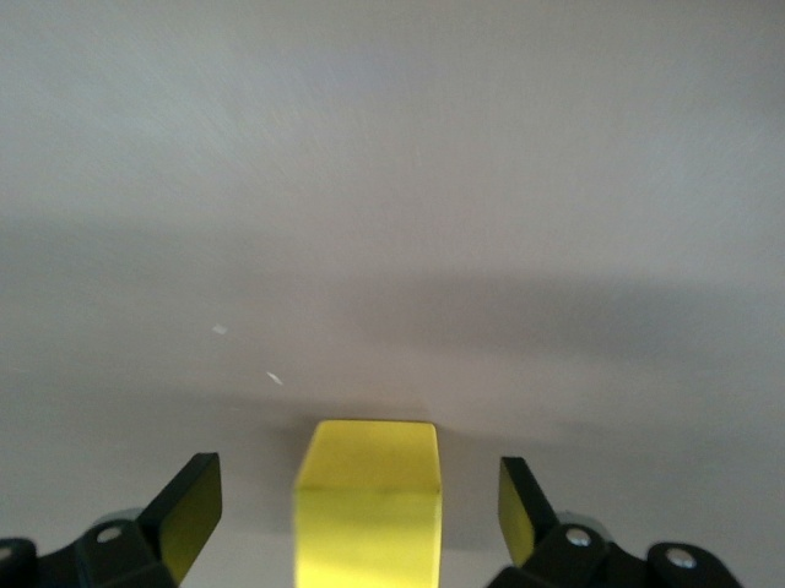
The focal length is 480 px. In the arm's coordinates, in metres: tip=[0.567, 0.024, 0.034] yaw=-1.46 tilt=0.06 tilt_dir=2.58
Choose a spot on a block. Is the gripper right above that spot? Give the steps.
Block: at (368, 502)
Spot straight below the gripper: (364, 468)
Offset right in the image ≈ 0.003 m
Offset up in the image ≈ -0.003 m
Image right, in the arm's axes = (cos(yaw), sin(yaw)) = (cos(-1.46), sin(-1.46)) = (0.111, -0.994)
Image up, in the arm's axes = (-sin(yaw), cos(yaw)) = (0.994, 0.111)
Move = offset right × image right + offset up × image up = 0.003 × (0.111, -0.994) + (-0.003) × (0.994, 0.111) = (-0.003, -0.003) m
New position = tip + move = (0.567, 0.024) + (-0.003, -0.003) = (0.564, 0.021) m
Length of the move = √((-0.003)² + (-0.003)²) = 0.004 m
Lined up (within 0.02 m)? 0.004 < 0.02, so yes
